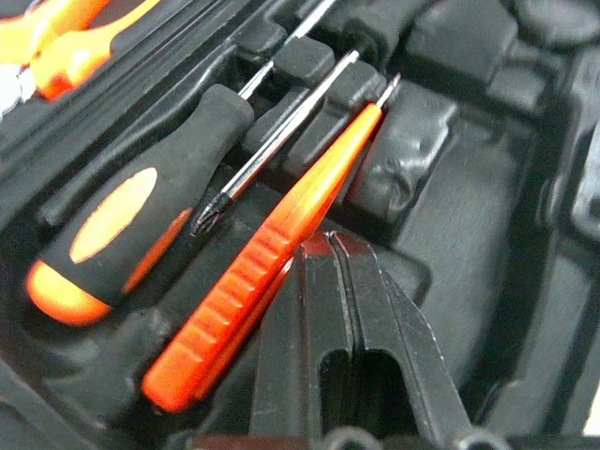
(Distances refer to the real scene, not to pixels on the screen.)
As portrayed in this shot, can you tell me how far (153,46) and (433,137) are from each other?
94mm

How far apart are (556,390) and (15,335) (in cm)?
12.1

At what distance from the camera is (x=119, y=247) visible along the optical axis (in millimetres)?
92

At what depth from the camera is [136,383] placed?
0.08 meters

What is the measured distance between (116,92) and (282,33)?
0.06 meters

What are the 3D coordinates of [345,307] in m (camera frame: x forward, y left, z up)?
(0.064, -0.008, -0.014)

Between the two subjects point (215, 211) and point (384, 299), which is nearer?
point (384, 299)

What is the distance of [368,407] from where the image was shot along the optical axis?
0.205 feet

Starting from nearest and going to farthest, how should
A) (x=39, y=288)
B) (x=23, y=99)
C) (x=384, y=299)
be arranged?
(x=384, y=299), (x=39, y=288), (x=23, y=99)

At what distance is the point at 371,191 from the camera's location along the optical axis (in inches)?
4.11

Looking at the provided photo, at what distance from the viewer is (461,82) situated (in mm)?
133

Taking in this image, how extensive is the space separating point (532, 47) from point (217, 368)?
15.6 centimetres

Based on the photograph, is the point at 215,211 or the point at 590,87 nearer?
the point at 215,211

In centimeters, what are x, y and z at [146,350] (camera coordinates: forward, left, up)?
(8.3, 3.4, -2.8)

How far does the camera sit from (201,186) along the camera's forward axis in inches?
4.25

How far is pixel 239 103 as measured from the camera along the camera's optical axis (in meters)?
0.12

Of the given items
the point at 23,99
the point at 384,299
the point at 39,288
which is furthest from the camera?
the point at 23,99

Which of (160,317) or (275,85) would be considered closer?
(160,317)

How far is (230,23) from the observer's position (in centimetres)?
12.9

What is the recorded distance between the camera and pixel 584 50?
13.5 centimetres

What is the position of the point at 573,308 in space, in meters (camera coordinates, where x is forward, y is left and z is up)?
(0.084, -0.063, -0.019)

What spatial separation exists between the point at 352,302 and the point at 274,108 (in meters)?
0.08

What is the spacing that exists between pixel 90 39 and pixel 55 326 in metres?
0.09
